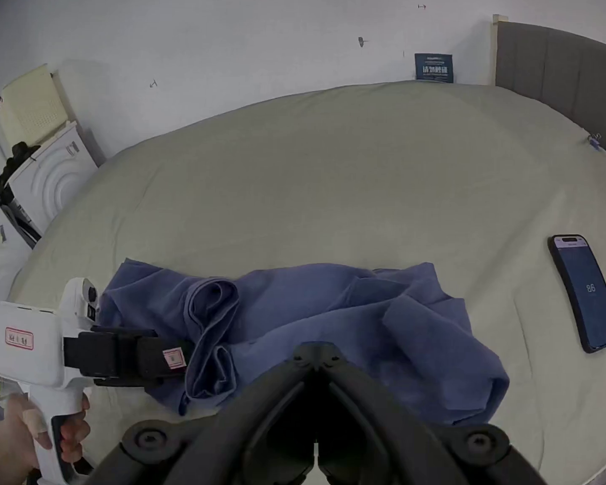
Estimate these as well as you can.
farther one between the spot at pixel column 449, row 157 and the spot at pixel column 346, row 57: The spot at pixel column 346, row 57
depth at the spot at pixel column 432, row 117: 17.4 in
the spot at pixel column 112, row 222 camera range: 17.5 in
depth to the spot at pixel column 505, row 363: 5.2 in
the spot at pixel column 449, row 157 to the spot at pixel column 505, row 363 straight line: 12.4 in
